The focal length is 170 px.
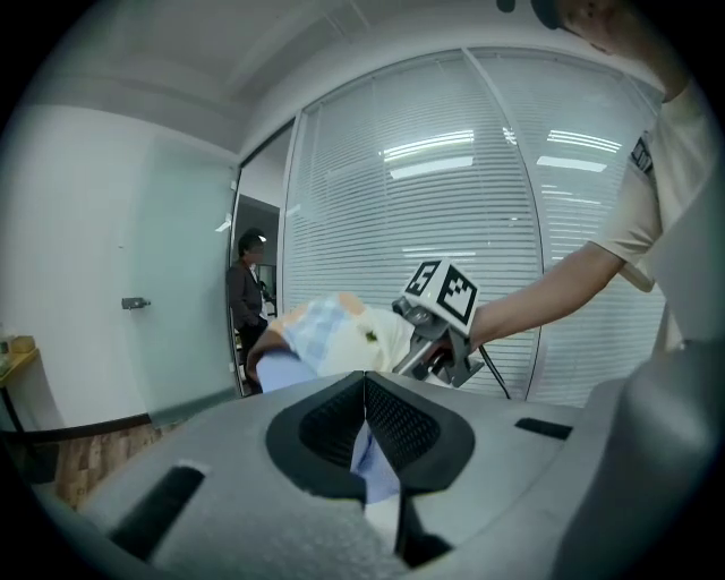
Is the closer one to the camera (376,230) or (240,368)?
(376,230)

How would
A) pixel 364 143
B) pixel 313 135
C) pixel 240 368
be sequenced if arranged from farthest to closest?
pixel 240 368 → pixel 313 135 → pixel 364 143

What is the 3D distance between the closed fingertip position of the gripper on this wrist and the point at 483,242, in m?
0.54

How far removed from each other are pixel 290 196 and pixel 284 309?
0.63 meters

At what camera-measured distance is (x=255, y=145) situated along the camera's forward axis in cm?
111.3

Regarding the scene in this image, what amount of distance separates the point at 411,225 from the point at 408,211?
0.189 feet

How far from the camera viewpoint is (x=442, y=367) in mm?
208

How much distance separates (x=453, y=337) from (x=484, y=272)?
40.2 cm

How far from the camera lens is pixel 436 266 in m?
0.20

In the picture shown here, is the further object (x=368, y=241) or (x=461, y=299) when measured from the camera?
(x=368, y=241)

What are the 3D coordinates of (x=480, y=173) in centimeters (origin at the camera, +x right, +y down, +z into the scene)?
(39.0, -38.5, 43.7)

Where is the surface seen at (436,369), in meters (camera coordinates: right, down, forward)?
(0.100, 0.110, 0.211)

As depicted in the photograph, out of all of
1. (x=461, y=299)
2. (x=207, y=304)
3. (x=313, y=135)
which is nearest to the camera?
(x=461, y=299)

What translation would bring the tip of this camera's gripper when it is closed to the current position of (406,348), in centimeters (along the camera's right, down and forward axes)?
(4.1, 1.3, 7.5)

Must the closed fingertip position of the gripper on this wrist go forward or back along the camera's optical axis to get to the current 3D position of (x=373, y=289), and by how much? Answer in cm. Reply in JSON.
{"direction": "forward", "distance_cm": 52.2}

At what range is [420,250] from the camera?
54.8cm

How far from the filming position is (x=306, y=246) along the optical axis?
787 mm

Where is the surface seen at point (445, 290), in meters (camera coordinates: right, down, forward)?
(0.091, 0.001, 0.178)

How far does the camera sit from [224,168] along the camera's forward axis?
45.65 inches

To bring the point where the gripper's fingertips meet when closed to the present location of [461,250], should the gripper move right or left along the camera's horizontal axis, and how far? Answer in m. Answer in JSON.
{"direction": "right", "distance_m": 0.300}

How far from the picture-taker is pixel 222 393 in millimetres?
1265

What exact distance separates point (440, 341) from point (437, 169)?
1.994 feet

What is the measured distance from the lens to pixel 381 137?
0.60 m

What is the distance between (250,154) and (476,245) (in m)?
1.93

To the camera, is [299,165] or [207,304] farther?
[207,304]

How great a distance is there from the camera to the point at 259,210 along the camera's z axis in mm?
1735

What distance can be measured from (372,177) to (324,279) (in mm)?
476
